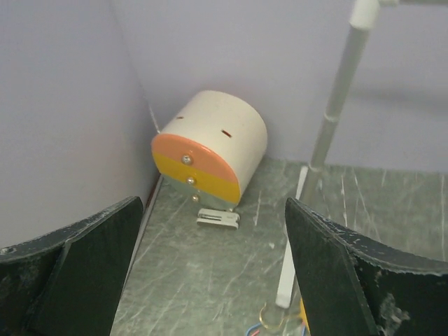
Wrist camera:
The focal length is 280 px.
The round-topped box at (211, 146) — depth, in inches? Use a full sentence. The round-topped box at (211, 146) lies at roughly 21 in from the camera.
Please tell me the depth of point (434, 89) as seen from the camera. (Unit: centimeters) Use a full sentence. Point (434, 89) is at a depth of 58 cm.
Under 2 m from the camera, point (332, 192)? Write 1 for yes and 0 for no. 1
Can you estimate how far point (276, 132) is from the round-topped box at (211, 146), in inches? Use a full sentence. The vector from the round-topped box at (211, 146) to point (276, 132) has a length of 11 in.
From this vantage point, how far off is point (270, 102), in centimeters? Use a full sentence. The depth of point (270, 102) is 68 cm.
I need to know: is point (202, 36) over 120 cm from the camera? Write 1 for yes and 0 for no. 0
